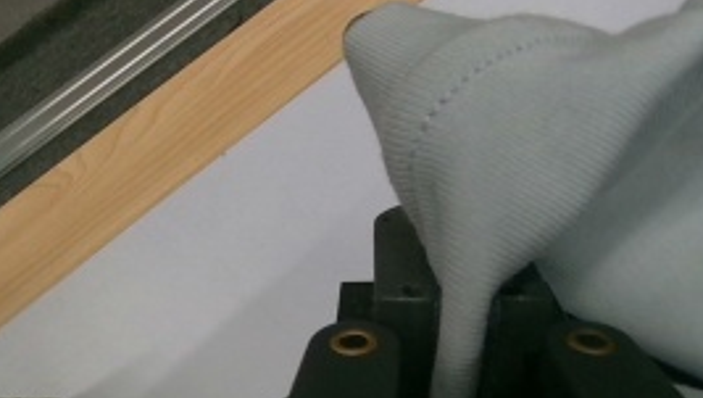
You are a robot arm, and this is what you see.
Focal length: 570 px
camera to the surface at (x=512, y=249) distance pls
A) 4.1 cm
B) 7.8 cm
B
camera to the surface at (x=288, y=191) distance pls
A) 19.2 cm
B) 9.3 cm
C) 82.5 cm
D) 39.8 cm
D
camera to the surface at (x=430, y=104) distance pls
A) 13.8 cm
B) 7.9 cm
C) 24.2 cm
B
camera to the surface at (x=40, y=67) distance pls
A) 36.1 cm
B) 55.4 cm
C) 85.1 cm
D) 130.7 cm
D
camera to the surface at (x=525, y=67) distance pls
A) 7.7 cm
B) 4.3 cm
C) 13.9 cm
A
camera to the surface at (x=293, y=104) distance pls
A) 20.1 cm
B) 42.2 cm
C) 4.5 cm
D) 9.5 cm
B
